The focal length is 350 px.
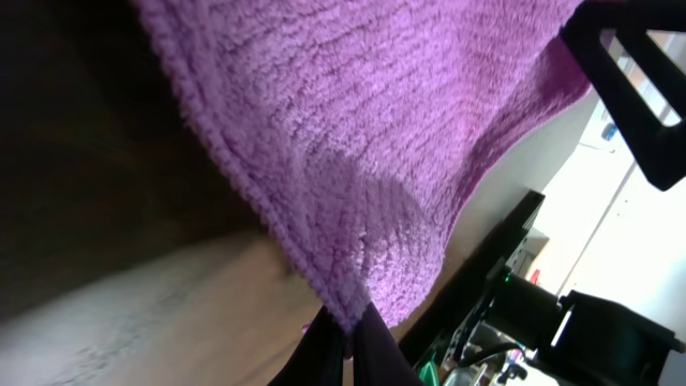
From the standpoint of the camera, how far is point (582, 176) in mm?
3072

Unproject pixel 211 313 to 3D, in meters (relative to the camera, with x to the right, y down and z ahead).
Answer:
(-0.040, 0.036, 0.104)

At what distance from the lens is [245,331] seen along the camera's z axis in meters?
0.122

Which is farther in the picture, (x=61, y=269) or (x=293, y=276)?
(x=293, y=276)

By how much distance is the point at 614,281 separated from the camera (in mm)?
3110

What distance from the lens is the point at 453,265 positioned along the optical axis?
1.098 feet

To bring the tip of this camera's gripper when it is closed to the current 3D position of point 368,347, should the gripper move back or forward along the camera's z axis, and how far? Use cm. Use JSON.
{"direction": "back", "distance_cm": 2.9}

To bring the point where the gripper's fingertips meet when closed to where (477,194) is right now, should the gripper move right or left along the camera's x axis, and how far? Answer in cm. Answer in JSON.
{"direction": "right", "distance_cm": 10.9}

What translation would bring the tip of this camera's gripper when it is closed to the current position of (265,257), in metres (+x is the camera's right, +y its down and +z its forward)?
(-0.025, -0.013, 0.016)

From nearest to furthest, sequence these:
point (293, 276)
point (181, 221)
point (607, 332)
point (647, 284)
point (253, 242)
point (181, 221)
point (253, 242)
point (293, 276)
point (607, 332)
point (647, 284)

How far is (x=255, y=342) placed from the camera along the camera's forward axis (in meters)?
0.130

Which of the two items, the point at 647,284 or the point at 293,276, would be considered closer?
the point at 293,276

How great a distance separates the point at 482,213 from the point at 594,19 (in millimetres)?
214

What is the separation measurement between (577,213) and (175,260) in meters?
3.766

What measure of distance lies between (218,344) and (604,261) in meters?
3.886

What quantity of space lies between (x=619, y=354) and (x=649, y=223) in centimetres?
348.4

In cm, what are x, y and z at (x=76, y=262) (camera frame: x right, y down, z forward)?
(-5.2, 1.3, 6.7)

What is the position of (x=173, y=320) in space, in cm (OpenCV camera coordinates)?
(-4.6, 3.4, 9.3)

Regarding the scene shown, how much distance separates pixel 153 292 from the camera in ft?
0.276

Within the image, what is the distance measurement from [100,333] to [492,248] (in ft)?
1.316

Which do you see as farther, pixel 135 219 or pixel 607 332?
pixel 607 332

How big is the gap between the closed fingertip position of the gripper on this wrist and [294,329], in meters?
0.062

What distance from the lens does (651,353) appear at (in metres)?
0.289

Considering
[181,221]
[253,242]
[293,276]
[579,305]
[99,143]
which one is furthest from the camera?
[579,305]

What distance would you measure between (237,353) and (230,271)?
0.041 m

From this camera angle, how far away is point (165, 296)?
88mm

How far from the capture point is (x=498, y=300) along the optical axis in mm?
369
